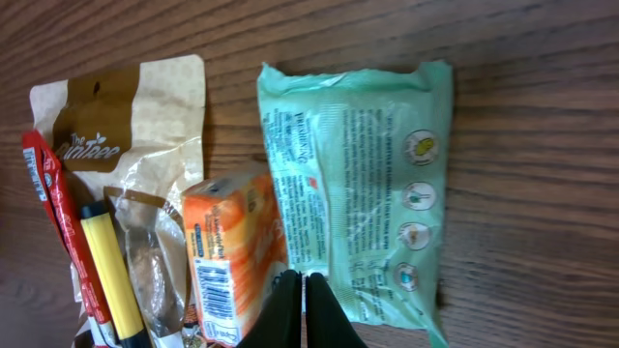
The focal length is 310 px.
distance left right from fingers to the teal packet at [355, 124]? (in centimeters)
1.8cm to the right
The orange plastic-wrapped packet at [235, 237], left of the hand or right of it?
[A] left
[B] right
A
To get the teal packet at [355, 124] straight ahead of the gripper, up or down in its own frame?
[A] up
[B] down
A
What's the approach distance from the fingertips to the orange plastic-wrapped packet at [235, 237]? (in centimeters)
2.8cm
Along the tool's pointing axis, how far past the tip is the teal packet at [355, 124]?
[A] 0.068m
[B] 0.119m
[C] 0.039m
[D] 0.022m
C
